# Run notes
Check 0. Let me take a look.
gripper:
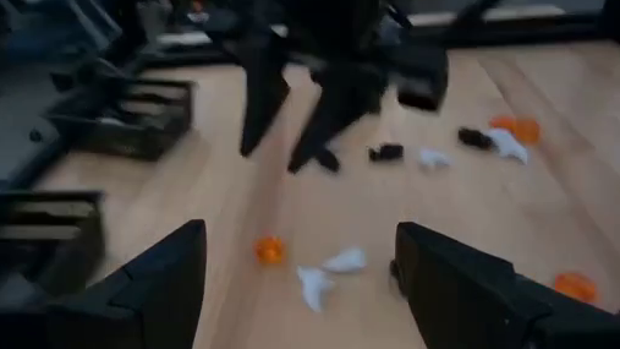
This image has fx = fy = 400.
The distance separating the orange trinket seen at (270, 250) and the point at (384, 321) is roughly 10 cm.
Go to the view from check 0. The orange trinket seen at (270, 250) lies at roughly 31 cm from the camera.
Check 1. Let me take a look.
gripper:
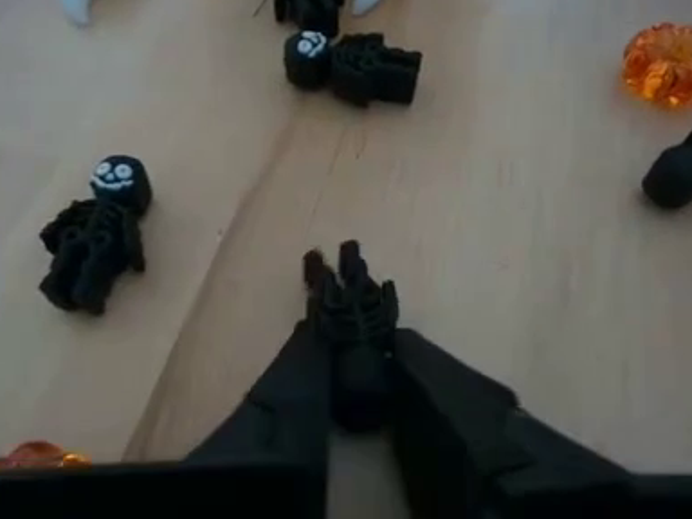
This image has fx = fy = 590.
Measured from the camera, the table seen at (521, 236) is 12 cm away.
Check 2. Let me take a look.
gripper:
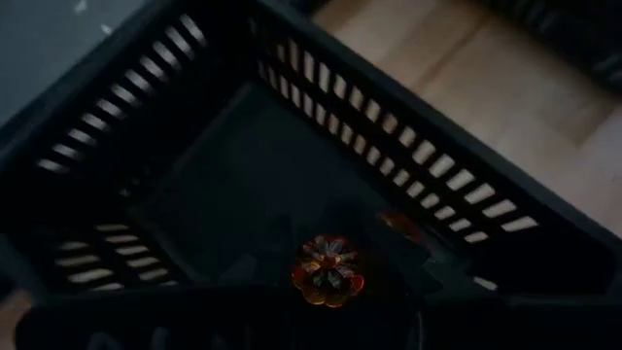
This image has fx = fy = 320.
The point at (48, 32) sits 18 cm from the camera.
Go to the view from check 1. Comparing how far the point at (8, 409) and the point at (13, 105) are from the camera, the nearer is the point at (8, 409).
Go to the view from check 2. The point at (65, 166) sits 11 cm from the camera.
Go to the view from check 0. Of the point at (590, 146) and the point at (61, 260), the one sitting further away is the point at (590, 146).
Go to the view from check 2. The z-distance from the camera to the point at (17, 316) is 14 cm.
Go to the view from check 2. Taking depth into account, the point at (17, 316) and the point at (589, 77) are 28 cm apart.
